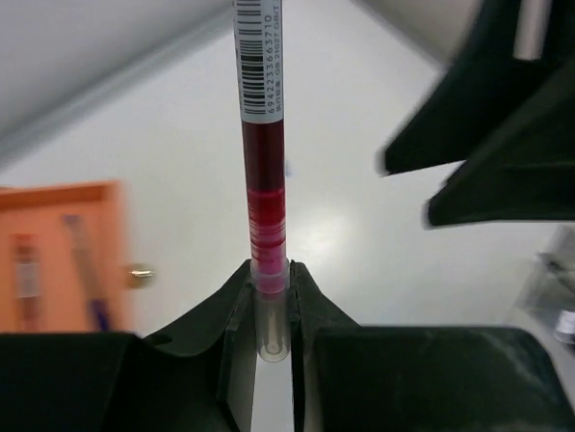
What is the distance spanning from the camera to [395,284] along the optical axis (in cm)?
57.0

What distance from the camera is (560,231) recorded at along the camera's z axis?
0.652 m

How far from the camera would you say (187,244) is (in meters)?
0.544

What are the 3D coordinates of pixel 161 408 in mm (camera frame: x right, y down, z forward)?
(-15, 24, 46)

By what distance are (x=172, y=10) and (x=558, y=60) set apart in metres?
0.623

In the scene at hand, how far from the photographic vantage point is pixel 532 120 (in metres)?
0.143

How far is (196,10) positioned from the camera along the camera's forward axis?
673 mm

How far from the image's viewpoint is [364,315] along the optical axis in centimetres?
54.4

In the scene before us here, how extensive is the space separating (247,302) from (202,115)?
1.882 feet

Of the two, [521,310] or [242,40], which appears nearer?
[242,40]

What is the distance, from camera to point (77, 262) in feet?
1.111

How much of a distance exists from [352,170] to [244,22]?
57.1 cm

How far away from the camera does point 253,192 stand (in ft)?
0.293

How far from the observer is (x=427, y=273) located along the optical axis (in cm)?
58.4

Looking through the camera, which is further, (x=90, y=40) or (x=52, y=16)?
(x=90, y=40)

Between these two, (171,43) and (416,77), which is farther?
(416,77)

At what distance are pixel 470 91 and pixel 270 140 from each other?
156 mm

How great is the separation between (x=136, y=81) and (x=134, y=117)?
0.253 ft

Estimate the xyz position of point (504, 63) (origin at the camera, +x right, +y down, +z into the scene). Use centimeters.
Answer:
(10.9, -7.7, 18.9)

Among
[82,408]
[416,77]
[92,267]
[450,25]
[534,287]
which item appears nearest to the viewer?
[82,408]

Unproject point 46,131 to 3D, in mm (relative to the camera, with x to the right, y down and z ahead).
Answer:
(-378, -132, 591)

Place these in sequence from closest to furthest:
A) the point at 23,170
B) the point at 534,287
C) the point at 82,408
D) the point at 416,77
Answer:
the point at 82,408 → the point at 23,170 → the point at 534,287 → the point at 416,77

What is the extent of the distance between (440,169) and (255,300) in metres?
0.631
